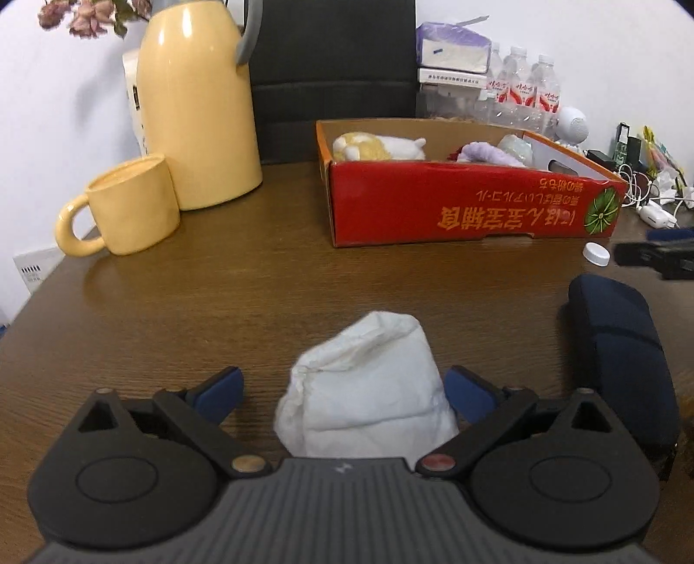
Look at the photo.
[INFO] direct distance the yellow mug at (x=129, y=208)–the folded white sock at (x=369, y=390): 0.266 m
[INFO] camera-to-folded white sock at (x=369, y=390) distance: 0.137 m
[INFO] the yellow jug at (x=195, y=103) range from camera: 0.266 m
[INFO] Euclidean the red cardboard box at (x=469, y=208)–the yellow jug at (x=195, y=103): 0.282 m
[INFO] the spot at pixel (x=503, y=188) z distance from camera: 0.231 m
